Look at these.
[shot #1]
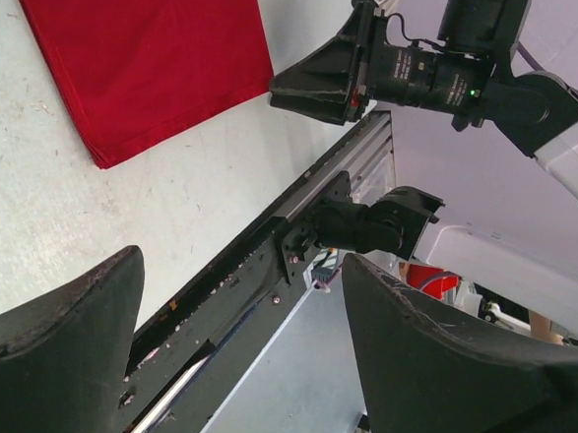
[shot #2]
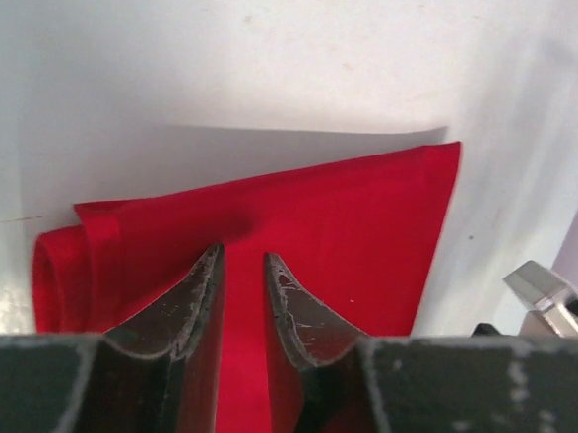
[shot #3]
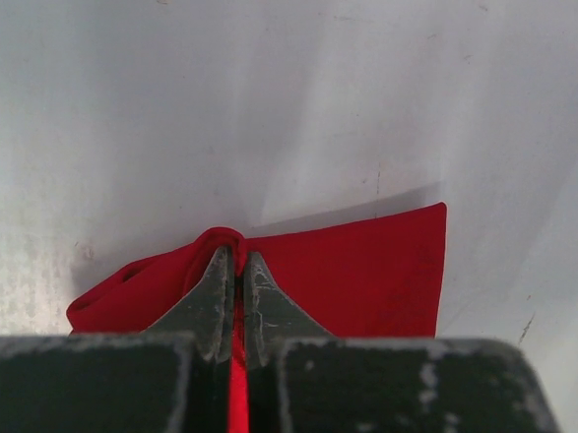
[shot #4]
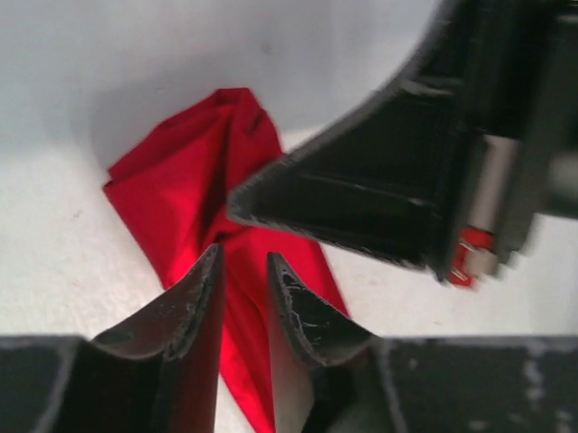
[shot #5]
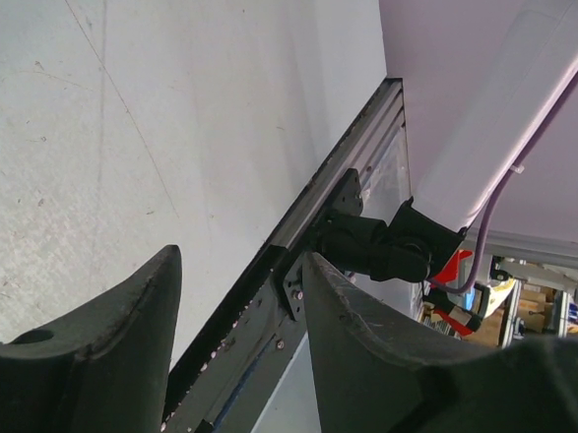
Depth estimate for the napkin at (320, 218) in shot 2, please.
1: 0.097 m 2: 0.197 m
2
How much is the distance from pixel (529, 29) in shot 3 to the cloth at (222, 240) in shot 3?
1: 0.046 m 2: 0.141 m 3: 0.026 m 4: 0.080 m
2
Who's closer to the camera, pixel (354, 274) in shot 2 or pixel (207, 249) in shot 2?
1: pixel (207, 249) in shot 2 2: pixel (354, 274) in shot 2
1
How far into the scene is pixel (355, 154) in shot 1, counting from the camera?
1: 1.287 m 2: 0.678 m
2
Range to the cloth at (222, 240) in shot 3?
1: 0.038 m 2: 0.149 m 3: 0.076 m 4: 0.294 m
2
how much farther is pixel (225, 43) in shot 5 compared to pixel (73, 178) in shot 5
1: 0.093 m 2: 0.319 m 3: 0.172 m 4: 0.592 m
1
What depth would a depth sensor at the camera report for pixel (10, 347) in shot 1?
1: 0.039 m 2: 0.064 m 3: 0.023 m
2
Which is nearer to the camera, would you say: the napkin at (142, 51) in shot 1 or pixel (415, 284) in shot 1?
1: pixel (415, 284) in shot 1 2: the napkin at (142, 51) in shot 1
2
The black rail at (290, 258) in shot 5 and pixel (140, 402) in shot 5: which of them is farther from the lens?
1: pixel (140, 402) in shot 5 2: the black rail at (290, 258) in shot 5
2
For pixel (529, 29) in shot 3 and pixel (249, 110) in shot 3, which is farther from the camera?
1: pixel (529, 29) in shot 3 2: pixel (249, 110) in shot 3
1
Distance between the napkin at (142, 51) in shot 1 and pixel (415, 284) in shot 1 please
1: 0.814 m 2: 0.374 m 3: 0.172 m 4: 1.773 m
1
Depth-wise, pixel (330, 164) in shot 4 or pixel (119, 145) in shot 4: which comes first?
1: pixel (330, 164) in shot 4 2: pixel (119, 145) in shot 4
1
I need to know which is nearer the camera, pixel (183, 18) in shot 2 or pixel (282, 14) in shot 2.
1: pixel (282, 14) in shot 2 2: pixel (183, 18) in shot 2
2
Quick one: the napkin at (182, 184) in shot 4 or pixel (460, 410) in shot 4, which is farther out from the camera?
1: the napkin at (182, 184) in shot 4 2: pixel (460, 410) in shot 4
1
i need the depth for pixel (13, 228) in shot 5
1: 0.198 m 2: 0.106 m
1
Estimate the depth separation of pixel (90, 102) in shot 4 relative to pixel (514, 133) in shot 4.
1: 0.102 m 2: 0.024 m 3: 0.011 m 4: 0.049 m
4
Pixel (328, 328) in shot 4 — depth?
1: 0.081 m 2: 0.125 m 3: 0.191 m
1
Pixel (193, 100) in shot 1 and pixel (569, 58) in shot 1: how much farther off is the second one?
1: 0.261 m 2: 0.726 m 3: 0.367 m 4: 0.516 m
1
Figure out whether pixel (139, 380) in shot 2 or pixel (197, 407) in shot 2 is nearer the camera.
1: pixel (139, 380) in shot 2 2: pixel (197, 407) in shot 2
1
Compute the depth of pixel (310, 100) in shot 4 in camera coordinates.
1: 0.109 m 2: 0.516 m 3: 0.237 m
3
